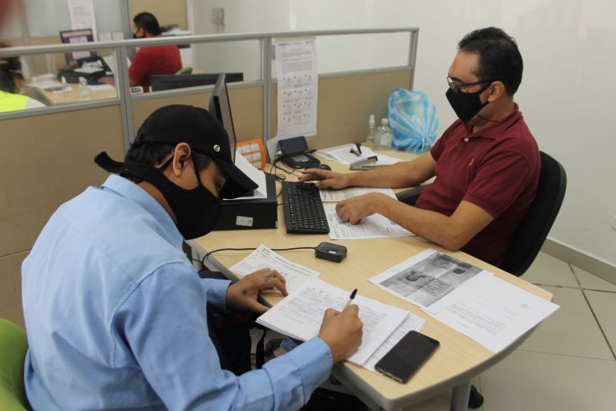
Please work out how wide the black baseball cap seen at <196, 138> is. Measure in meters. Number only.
0.202
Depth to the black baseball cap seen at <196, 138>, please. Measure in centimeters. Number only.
143.4
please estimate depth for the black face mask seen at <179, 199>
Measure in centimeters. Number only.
143.3
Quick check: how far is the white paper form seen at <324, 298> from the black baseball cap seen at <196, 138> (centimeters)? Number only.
47.4
